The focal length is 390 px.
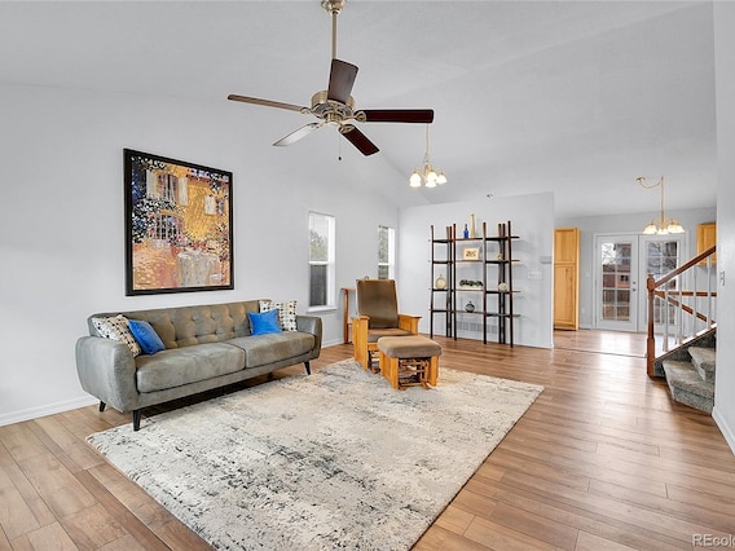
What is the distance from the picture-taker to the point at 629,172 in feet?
20.2

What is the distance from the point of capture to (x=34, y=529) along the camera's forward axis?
1.80 metres

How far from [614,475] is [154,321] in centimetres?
375

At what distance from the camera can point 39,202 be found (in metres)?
3.16

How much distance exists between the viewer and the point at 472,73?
13.9 feet

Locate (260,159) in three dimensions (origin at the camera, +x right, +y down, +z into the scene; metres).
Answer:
(-1.36, -1.47, 4.97)

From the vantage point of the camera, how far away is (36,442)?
107 inches

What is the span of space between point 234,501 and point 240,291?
3.01 m

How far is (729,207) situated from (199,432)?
13.5ft

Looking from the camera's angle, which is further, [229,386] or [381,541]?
[229,386]

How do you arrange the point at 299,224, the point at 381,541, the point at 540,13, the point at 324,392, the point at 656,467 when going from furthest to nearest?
the point at 299,224
the point at 324,392
the point at 540,13
the point at 656,467
the point at 381,541

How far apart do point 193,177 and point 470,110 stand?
355cm

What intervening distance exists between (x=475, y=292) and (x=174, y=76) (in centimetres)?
543

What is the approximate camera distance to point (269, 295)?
512 centimetres

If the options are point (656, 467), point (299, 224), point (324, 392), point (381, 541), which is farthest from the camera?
point (299, 224)

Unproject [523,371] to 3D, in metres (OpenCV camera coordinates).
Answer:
(1.84, 1.14, 4.65)

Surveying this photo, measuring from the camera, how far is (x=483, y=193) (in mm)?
7406

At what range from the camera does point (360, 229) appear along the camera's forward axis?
22.2 ft

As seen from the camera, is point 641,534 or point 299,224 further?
point 299,224

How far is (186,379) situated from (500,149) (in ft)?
17.2

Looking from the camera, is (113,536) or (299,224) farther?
(299,224)

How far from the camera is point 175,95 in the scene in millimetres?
3912

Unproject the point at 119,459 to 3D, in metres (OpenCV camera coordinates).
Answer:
(-1.55, 1.16, 2.44)
